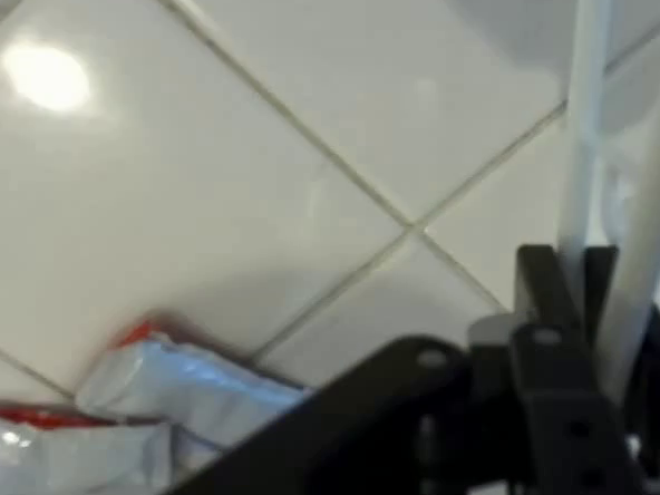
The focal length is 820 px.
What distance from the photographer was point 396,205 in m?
0.228

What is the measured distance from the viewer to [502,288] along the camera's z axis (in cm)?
24.3

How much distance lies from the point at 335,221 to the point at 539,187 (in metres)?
0.058

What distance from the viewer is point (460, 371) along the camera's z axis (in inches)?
4.62

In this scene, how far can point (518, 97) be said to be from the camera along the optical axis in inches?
8.33

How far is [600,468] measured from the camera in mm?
89

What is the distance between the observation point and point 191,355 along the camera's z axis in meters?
0.246

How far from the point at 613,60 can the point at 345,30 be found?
0.069 meters

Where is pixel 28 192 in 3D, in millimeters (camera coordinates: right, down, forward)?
(-78, -15, 224)

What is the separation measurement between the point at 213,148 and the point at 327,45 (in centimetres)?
4.1

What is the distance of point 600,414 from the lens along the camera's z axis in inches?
3.87

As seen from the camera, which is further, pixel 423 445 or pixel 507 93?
pixel 507 93

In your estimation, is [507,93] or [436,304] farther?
[436,304]

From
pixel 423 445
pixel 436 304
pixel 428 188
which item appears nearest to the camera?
pixel 423 445

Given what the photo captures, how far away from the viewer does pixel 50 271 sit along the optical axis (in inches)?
9.33

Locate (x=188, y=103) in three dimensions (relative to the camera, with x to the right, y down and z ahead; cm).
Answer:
(-3.5, -3.7, 21.2)

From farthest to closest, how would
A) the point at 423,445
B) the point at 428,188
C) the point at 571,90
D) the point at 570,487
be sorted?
the point at 428,188 → the point at 571,90 → the point at 423,445 → the point at 570,487

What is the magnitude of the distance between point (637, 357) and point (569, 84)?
0.310 ft

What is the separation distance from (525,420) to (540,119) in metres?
0.134

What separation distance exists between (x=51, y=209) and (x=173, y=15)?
6.4 centimetres

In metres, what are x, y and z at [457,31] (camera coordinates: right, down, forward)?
(0.032, -0.055, 0.202)

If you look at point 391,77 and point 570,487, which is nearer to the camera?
point 570,487

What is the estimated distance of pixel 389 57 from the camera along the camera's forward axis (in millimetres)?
205
